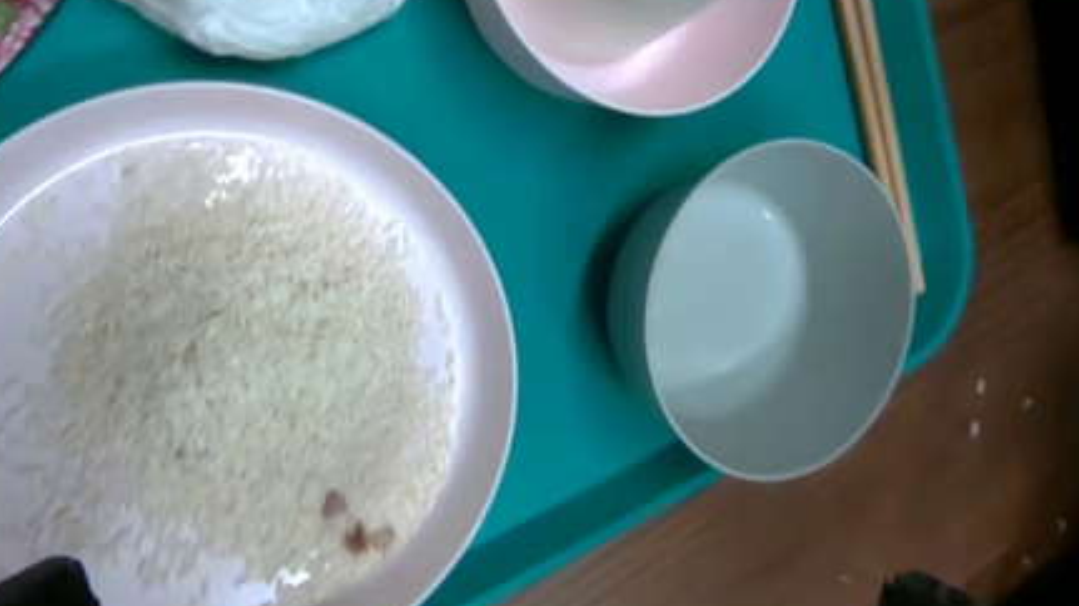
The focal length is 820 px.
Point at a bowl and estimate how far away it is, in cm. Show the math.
Location: (762, 289)
Edge pixels: (699, 184), (847, 448)
Size in the image = √((847 - 699)² + (448 - 184)²) = 303 px
True size ≈ 11.4 cm
Distance = focal length × true size / size in the image = 820 × 11.4 / 303 = 30.9 cm
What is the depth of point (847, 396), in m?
0.312
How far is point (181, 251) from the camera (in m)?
0.245
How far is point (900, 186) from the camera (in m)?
0.355
